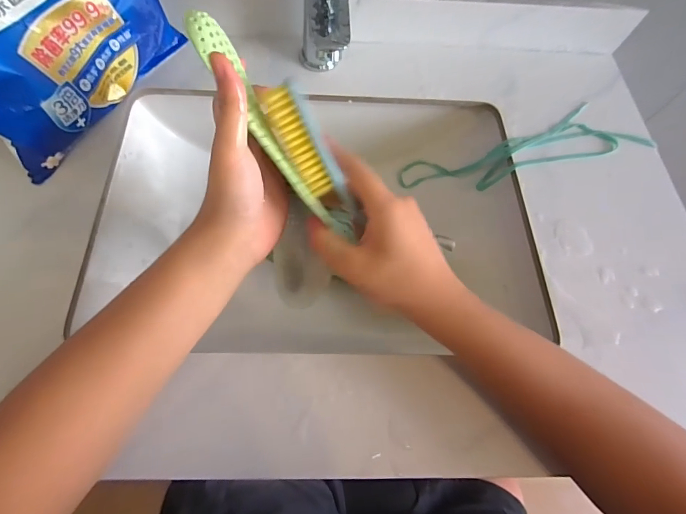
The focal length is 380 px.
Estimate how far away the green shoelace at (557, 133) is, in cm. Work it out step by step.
Edge pixels: (405, 188), (622, 133)
Actual span ~ 29.1 cm
Span in pixels = sqrt((622 - 405)**2 + (188 - 133)**2) = 224 px
Depth = focal length * actual span / span in pixels = 380 * 29.1 / 224 = 49.4 cm
